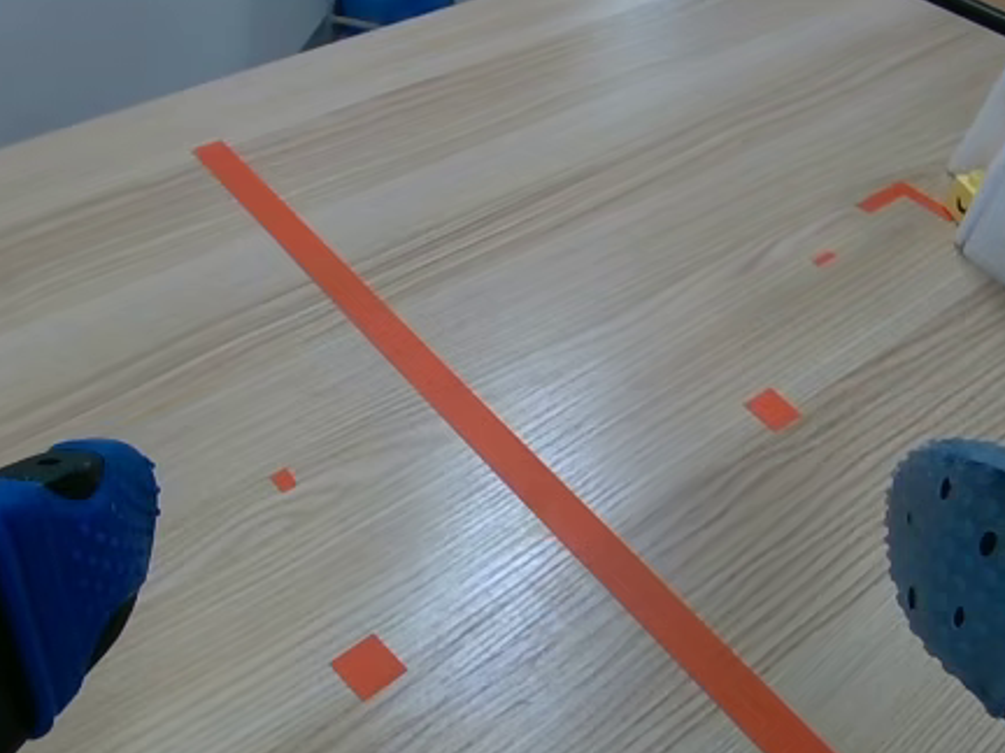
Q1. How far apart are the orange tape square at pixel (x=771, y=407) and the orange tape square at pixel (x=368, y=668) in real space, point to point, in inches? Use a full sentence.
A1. From the orange tape square at pixel (x=771, y=407) to the orange tape square at pixel (x=368, y=668) it is 8.6 inches.

